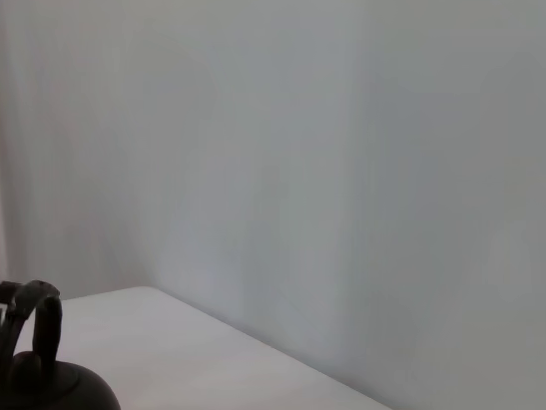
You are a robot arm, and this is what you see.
<question>What is the distance between the camera and the spot at x=256, y=199?</question>
<answer>659 millimetres</answer>
<question>What depth does the camera see the spot at x=336, y=92 at?</question>
<answer>552 millimetres</answer>
<question>Which one is more distant from the lens: the spot at x=545, y=360 or the spot at x=255, y=104?</question>
<answer>the spot at x=255, y=104</answer>
<question>Checking: how far is the spot at x=34, y=273 from my camera right now?</question>
<answer>1199 millimetres</answer>
<question>Need depth of the spot at x=91, y=248 from the camera.</question>
<answer>989 millimetres</answer>
<question>What distance is the spot at x=53, y=144 from the camera at?</question>
<answer>1038 millimetres</answer>
